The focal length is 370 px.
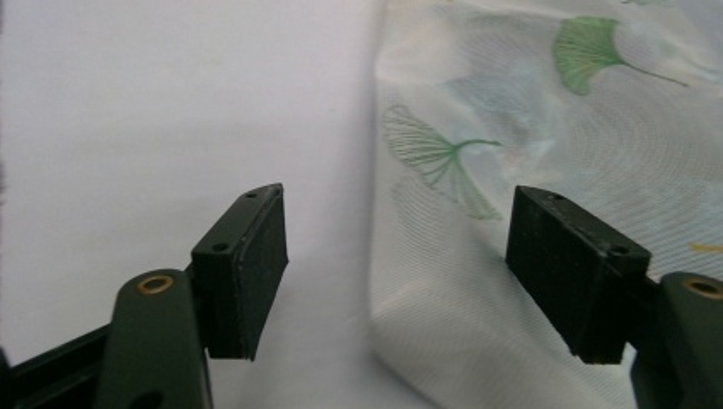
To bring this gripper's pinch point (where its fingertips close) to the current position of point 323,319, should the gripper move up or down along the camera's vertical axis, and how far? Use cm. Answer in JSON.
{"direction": "down", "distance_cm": 3.1}

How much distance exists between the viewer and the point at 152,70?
6.18 inches

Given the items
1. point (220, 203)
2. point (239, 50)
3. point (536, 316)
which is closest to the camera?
point (536, 316)

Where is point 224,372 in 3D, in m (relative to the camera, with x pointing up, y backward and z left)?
(-0.051, -0.112, 0.042)

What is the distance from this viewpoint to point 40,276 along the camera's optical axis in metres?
0.11

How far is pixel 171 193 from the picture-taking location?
13.3 centimetres

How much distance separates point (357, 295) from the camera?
112 millimetres

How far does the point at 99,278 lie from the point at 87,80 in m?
0.09

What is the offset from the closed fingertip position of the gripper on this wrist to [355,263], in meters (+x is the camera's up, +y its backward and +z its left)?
(-0.012, -0.010, 0.012)

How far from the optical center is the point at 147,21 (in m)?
0.17

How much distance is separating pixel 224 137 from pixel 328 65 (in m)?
0.06

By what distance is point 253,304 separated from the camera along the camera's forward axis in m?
0.08

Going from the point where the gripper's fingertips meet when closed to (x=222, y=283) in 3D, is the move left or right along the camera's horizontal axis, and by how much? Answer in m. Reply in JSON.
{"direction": "left", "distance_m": 0.036}

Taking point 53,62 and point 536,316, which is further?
point 53,62

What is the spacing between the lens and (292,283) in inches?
4.97

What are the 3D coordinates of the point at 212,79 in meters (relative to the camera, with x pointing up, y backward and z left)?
(0.055, -0.161, 0.065)

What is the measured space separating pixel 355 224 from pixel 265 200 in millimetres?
52

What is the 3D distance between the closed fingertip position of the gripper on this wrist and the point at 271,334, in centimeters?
5.3

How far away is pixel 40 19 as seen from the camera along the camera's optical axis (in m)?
0.16

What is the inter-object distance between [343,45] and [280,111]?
0.182 feet

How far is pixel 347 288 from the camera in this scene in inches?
4.57

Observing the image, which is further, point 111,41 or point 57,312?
point 111,41

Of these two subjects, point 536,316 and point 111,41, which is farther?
point 111,41

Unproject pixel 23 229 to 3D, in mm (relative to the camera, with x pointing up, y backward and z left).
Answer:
(-8, -119, 109)

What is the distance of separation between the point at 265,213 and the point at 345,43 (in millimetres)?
135

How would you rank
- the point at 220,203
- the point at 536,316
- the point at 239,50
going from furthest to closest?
the point at 239,50, the point at 220,203, the point at 536,316

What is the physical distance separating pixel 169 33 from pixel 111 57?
0.089ft
